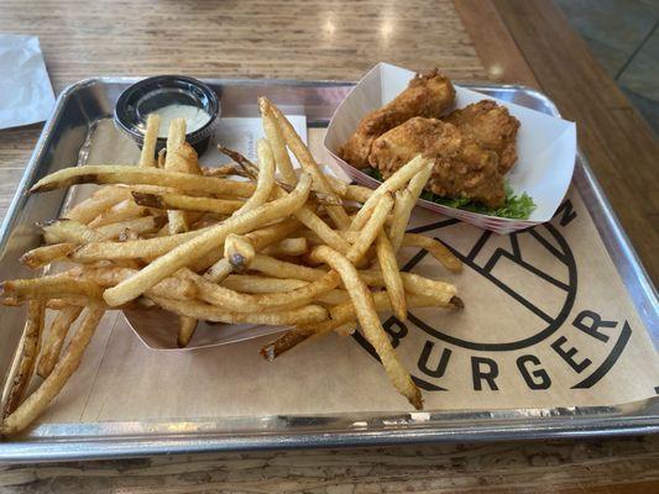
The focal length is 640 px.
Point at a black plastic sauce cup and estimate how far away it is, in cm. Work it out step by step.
Location: (165, 98)
Edge pixels: (115, 105), (219, 109)
Size in the image = √((219 − 115)² + (109 − 105)²) = 104 px
Physical size ≈ 6.8 cm
Depth = focal length × physical size ÷ size in the image = 640 × 6.8 ÷ 104 = 41.8 cm
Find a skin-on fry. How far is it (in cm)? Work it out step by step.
Location: (141, 179)
Edge pixels: (37, 182), (255, 187)
Size in the image = √((255 − 37)² + (187 − 182)²) = 218 px
Physical size ≈ 10.4 cm
Depth = focal length × physical size ÷ size in the image = 640 × 10.4 ÷ 218 = 30.5 cm
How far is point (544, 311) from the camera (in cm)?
37.2
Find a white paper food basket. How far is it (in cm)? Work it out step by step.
Location: (532, 147)
Edge pixels: (339, 105), (571, 177)
Size in the image = √((571 − 339)² + (177 − 105)²) = 243 px
Physical size ≈ 16.3 cm
Depth = focal length × physical size ÷ size in the image = 640 × 16.3 ÷ 243 = 42.9 cm
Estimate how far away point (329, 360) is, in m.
0.339
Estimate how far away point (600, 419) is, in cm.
32.5
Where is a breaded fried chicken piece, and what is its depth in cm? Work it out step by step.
Location: (446, 158)
Edge pixels: (380, 136), (502, 184)
Size in the image = √((502 − 380)² + (184 − 136)²) = 131 px
Physical size ≈ 8.0 cm
Depth = focal length × physical size ÷ size in the image = 640 × 8.0 ÷ 131 = 39.1 cm
